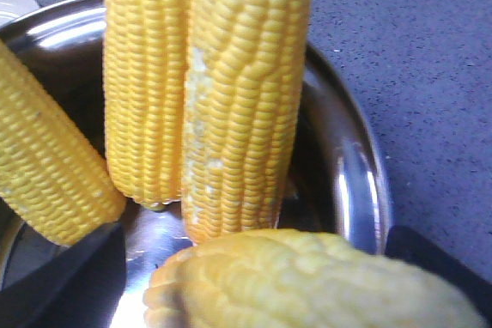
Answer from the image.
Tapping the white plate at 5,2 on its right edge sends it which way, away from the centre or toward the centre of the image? Away from the centre
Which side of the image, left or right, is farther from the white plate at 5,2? Right
